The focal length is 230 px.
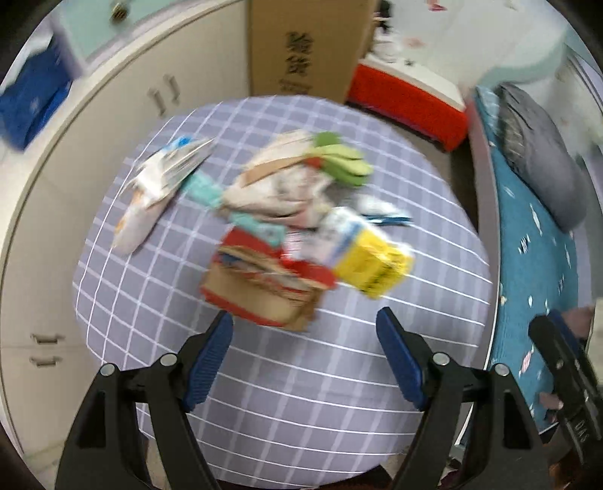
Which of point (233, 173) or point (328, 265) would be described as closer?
point (328, 265)

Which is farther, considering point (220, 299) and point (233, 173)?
point (233, 173)

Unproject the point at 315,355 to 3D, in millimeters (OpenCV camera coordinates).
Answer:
(13, 108, 226)

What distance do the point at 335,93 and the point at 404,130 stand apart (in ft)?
2.203

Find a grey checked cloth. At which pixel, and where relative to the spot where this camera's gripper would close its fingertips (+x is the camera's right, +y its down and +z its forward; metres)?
(158,301), offset (-0.163, 0.022, 0.090)

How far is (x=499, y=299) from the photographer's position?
0.595 meters

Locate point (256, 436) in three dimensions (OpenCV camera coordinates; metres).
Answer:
(-0.052, 0.206, 0.194)

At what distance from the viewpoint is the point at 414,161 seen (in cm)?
30.8

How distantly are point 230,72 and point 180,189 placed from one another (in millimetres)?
803

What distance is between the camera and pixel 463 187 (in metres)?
1.205

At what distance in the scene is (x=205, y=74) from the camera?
1.870ft

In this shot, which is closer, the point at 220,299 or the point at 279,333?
the point at 220,299

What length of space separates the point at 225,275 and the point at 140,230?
0.378 ft

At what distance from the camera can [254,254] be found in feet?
0.673

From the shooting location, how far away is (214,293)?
0.203m

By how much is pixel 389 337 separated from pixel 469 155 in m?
1.870

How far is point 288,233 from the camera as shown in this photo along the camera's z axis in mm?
238

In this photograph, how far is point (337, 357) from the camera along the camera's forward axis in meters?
0.227
